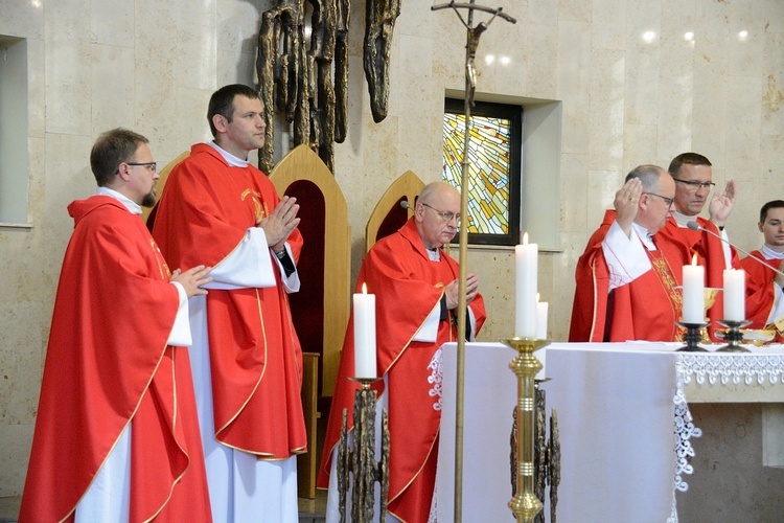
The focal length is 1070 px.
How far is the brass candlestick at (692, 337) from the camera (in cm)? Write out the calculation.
Opposite edges: (676, 350), (707, 350)
Actual size ≈ 10.8 cm
Size in pixels = 707 - 676 = 31 px
Depth = focal length · actual size / size in pixels = 1070 · 10.8 / 31 = 372.8 cm
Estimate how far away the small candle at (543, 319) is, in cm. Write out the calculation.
Opposite edges: (539, 294), (538, 339)
Actual size ≈ 14.2 cm
Size in pixels = √((539 - 538)² + (339 - 294)²) = 45 px
Depth = focal length · actual size / size in pixels = 1070 · 14.2 / 45 = 337.6 cm
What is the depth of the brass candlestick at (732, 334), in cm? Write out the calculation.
Opposite edges: (716, 350), (749, 350)
Actual size ≈ 11.4 cm
Size in pixels = 749 - 716 = 33 px
Depth = focal length · actual size / size in pixels = 1070 · 11.4 / 33 = 369.6 cm
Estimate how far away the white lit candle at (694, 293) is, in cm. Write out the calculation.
Opposite edges: (694, 254), (694, 324)
Actual size ≈ 23.6 cm
Size in pixels = 324 - 254 = 70 px
Depth = focal length · actual size / size in pixels = 1070 · 23.6 / 70 = 360.7 cm
